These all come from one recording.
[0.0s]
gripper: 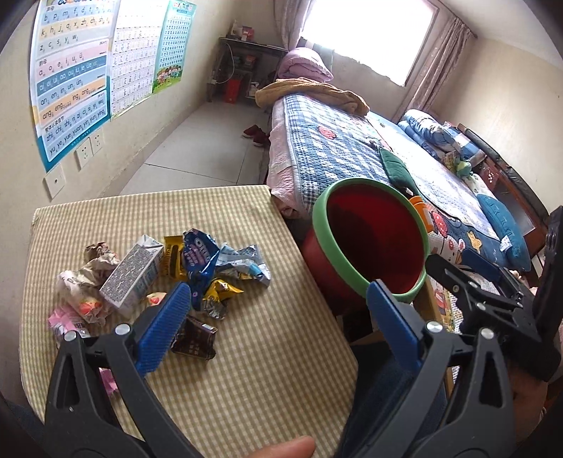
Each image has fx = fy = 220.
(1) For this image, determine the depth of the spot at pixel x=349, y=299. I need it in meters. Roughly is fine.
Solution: 0.33
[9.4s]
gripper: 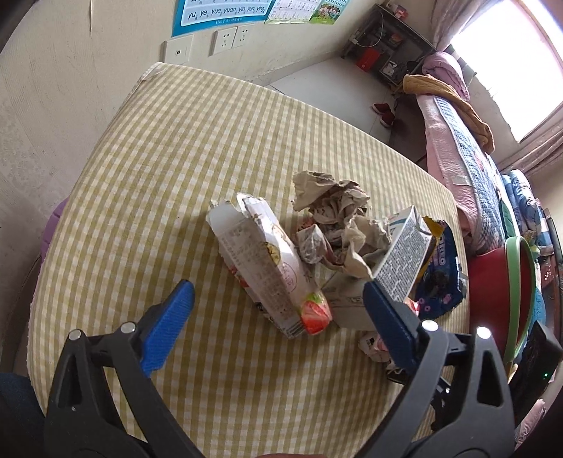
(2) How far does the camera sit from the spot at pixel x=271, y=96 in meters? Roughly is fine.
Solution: 0.23
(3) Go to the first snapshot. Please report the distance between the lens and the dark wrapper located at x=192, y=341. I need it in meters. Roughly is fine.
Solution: 0.23
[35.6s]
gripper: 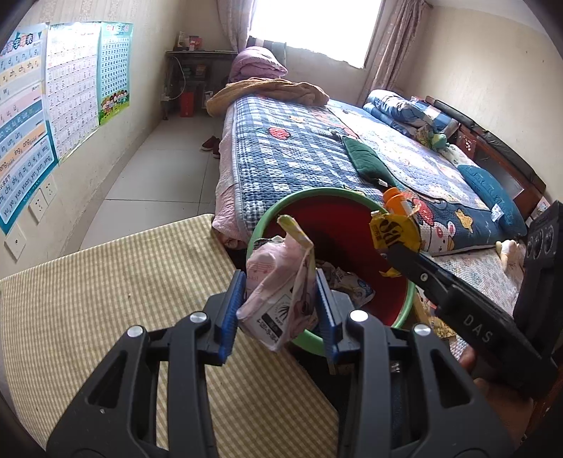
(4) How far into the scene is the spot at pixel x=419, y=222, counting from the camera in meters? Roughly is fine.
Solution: 0.57
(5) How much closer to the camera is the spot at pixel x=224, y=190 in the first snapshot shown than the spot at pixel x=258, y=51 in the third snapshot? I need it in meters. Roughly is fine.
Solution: 1.12
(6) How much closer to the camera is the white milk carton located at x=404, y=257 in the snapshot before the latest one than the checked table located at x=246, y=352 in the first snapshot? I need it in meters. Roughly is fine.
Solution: 0.11
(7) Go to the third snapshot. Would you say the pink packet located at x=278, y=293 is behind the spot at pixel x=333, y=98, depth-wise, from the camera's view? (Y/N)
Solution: N
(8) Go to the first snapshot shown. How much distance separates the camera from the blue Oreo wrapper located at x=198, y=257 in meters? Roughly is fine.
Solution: 0.30
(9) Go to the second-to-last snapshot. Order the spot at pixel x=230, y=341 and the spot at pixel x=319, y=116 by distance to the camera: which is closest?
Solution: spot at pixel x=230, y=341
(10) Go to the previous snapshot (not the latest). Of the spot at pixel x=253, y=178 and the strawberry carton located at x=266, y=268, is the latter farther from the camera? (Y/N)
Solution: N
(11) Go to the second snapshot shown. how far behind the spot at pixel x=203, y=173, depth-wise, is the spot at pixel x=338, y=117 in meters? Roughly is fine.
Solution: 0.90
